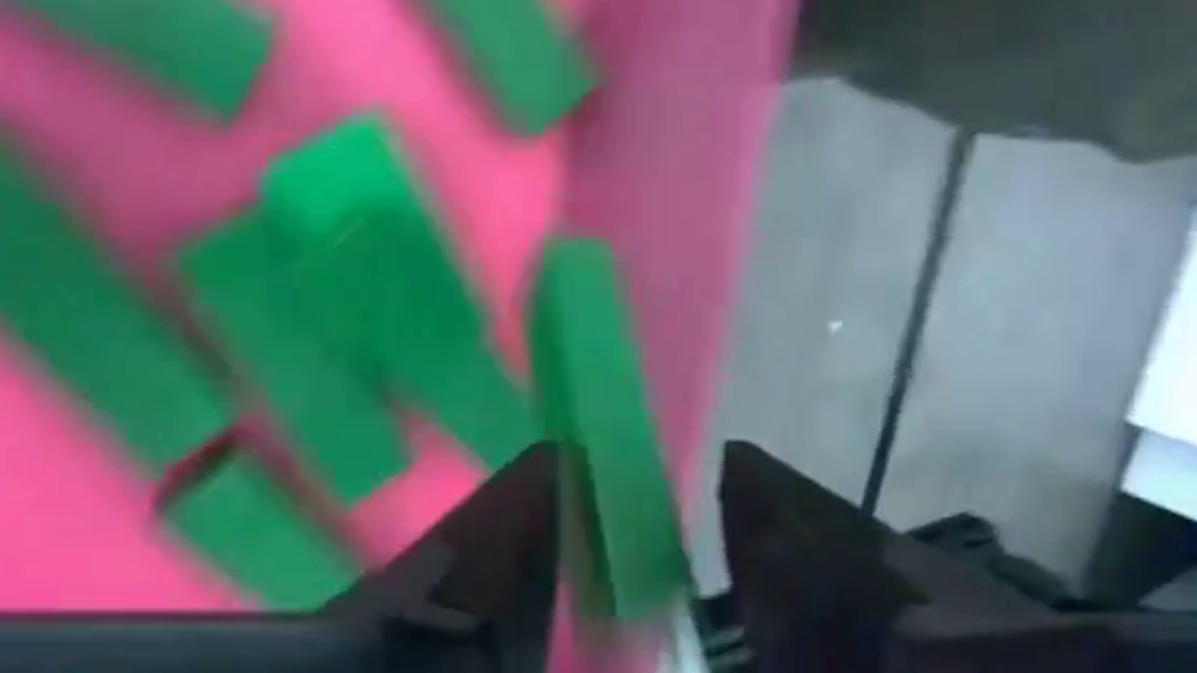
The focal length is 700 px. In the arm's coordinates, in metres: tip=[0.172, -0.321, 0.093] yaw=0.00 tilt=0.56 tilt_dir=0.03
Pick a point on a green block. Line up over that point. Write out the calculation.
Green block: at (611, 468)
Spot straight below the gripper: (647, 476)
Offset right in the picture ≈ -0.008 m
Offset up in the picture ≈ 0.004 m
Picture right, in the arm's axes = (cos(yaw), sin(yaw)) = (cos(0.00), sin(0.00)) = (1.000, 0.000)
Picture up, in the arm's axes = (-sin(yaw), cos(yaw)) = (0.000, 1.000)
Move = offset right × picture right + offset up × picture up = -0.008 × (1.000, 0.000) + 0.004 × (0.000, 1.000) = (-0.008, 0.004) m
Target = tip + move = (0.172, -0.321) + (-0.008, 0.004) = (0.164, -0.317) m
Distance to move = √((-0.008)² + 0.004²) = 0.009 m
Lined up before the move (within 0.02 m)? 0.009 < 0.02, so yes
